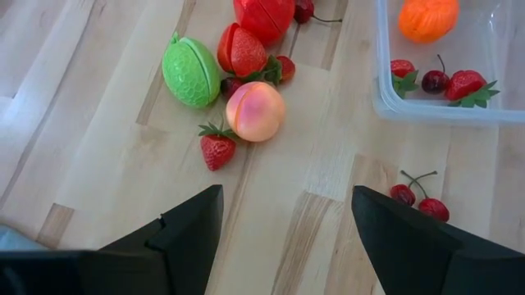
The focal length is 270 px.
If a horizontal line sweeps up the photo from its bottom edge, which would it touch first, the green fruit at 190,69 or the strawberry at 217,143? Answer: the strawberry
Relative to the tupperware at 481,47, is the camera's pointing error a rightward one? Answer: no
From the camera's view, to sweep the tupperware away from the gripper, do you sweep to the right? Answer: yes
